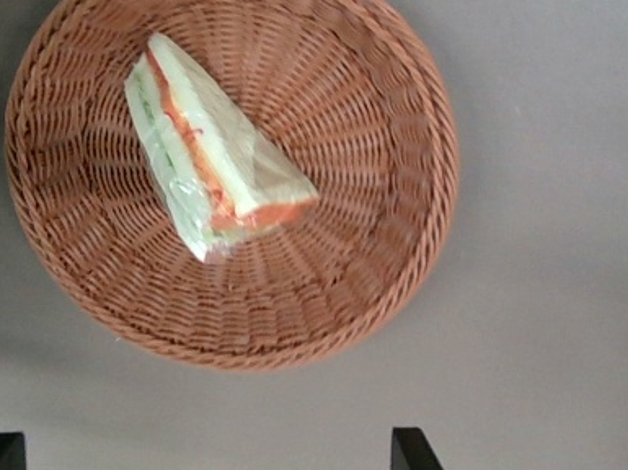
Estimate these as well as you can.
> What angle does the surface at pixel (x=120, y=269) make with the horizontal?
57 degrees.
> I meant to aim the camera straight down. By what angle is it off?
24 degrees.
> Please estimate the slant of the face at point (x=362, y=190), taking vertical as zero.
85 degrees.
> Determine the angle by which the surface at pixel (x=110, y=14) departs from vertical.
29 degrees.
